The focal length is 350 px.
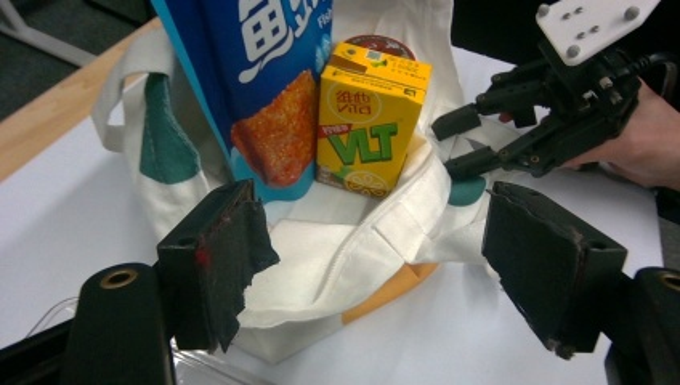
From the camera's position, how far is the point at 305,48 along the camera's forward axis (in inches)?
8.06

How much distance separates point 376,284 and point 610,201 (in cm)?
26.0

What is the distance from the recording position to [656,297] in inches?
2.37

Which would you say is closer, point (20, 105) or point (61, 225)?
point (61, 225)

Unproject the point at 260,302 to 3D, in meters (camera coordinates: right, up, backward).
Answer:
(-0.042, -0.057, -0.183)

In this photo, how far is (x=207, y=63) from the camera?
0.491 feet

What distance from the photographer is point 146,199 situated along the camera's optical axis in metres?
0.173

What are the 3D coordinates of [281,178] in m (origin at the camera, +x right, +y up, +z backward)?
(-0.042, 0.010, -0.248)

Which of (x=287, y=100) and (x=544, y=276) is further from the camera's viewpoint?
(x=287, y=100)

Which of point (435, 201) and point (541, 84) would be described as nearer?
point (435, 201)

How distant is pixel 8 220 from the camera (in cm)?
25.3

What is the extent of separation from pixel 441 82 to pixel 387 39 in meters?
0.072

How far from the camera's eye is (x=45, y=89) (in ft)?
3.946

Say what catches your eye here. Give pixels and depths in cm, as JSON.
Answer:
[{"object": "yellow VLT carton", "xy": [369, 121], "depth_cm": 22.3}, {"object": "blue snack bag", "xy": [241, 64], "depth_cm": 16.1}, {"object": "white tote bag", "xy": [345, 249], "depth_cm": 19.9}]

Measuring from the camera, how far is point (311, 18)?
21.1 cm

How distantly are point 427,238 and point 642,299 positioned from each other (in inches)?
5.64

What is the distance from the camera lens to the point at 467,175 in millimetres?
280

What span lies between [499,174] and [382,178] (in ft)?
0.374
